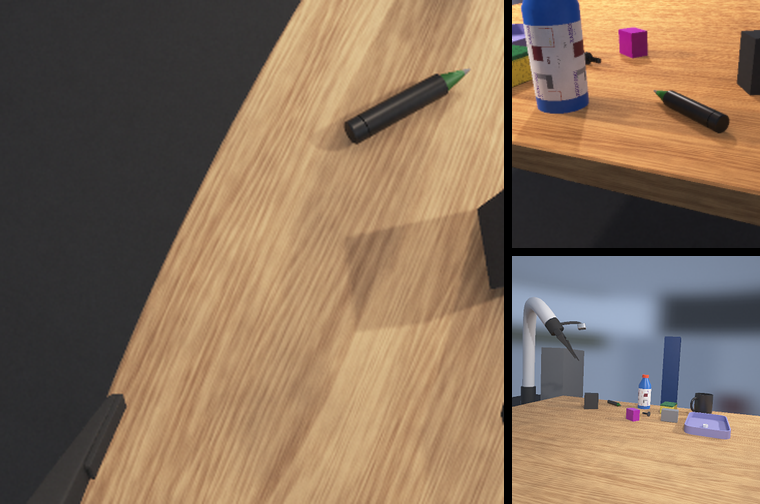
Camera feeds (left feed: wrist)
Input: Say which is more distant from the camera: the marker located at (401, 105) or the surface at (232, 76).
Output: My answer is the surface at (232, 76).
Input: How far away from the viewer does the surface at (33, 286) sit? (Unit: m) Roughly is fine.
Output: 1.28 m from the camera.
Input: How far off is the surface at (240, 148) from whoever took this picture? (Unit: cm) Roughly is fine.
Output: Somewhere near 38 cm.
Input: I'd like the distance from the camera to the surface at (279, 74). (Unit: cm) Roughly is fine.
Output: Its depth is about 39 cm.
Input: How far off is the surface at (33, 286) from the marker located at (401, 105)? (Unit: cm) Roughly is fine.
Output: 114 cm
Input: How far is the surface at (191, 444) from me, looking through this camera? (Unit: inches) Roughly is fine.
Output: About 14 in from the camera.
